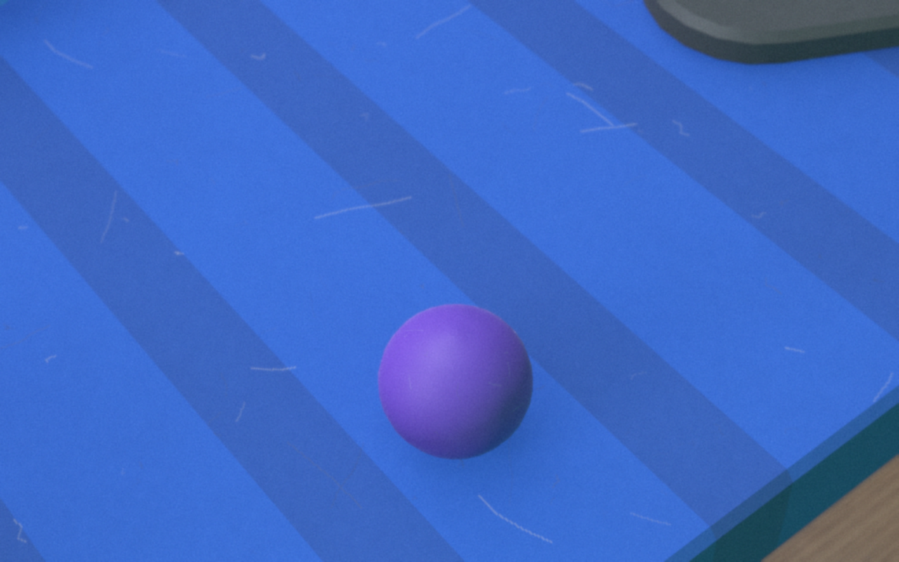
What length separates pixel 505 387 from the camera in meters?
0.272

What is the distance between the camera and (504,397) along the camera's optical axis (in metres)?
0.273

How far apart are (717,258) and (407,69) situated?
8.7 centimetres

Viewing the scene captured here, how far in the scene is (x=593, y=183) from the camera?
0.334 metres

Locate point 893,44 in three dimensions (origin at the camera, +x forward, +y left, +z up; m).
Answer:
(0.356, -0.100, 0.053)

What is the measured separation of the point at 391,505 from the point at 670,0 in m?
0.141

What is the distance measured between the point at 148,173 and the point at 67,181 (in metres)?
0.017

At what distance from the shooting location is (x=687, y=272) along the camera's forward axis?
1.041ft

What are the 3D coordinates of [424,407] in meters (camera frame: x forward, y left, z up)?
(0.271, 0.004, -0.022)

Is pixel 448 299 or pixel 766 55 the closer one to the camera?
pixel 448 299

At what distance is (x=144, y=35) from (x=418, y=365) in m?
0.138

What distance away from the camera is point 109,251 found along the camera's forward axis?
0.325m

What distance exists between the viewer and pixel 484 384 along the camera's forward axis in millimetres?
270

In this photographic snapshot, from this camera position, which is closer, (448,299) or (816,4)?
(448,299)

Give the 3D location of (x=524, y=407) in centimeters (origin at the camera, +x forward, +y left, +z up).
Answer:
(27.8, -1.3, -2.2)

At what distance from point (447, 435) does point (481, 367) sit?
0.044 ft

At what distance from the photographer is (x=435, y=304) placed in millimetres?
313

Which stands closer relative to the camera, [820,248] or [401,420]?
[401,420]

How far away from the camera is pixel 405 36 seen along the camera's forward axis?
14.43 inches

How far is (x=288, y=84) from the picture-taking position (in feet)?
1.170

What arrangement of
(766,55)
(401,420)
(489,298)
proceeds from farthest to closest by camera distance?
(766,55) > (489,298) > (401,420)

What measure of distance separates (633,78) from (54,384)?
0.144 metres

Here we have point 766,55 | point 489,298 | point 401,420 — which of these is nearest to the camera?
point 401,420
